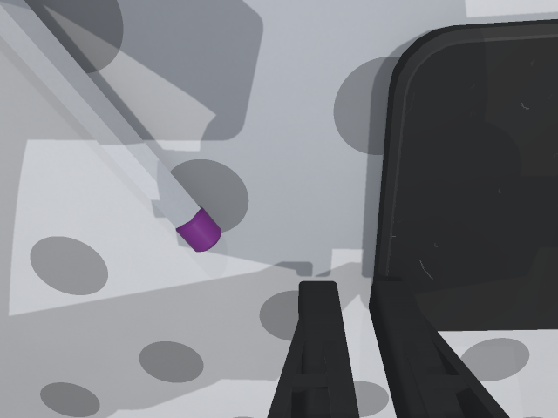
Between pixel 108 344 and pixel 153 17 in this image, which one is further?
pixel 108 344

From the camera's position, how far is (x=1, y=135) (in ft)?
0.29

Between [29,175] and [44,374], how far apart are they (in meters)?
0.08

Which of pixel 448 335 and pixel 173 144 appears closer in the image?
pixel 173 144

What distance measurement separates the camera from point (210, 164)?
92 millimetres

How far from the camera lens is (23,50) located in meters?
0.07

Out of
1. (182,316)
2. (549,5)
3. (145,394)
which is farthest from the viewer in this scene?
(145,394)

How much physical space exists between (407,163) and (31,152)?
0.09m

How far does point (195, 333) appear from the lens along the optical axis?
123 millimetres

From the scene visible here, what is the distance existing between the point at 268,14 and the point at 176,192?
0.137 ft

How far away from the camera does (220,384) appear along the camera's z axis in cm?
13.6

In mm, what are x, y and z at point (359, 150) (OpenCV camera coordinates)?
(18, -13, 89)

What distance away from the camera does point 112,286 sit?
0.372 ft

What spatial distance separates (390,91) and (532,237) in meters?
0.05

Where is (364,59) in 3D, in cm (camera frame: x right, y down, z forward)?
(1.7, -3.0, 7.9)

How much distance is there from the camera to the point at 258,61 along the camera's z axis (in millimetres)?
80

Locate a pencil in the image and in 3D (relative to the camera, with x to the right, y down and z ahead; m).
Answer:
(104, 122), at (-0.035, -0.017, 0.079)

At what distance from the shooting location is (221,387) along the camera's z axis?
137 millimetres
